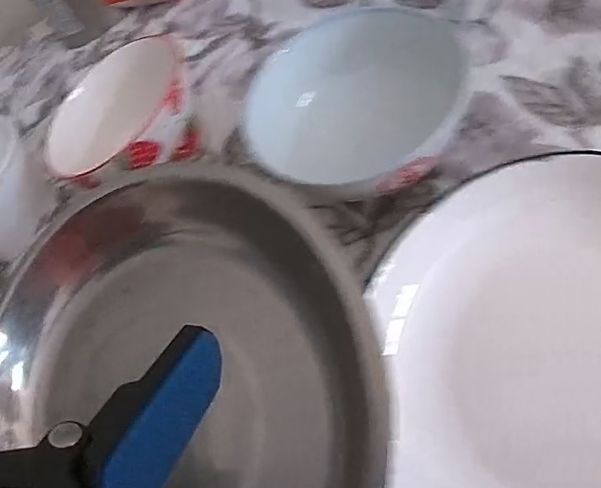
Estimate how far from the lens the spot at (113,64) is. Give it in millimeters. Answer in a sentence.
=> From where the picture was taken, the spot at (113,64) is about 325mm away.
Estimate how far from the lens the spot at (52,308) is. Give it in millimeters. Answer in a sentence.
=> From where the picture was taken, the spot at (52,308) is about 258mm away.
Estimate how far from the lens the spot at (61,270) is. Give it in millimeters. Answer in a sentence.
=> From where the picture was taken, the spot at (61,270) is about 257mm away.
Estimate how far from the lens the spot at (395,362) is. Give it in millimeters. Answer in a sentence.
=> From where the picture was taken, the spot at (395,362) is about 195mm away.
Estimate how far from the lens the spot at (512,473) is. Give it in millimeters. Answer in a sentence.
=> From where the picture was taken, the spot at (512,473) is about 171mm away.
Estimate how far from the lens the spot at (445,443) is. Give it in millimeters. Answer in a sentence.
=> From where the picture was taken, the spot at (445,443) is about 187mm away.
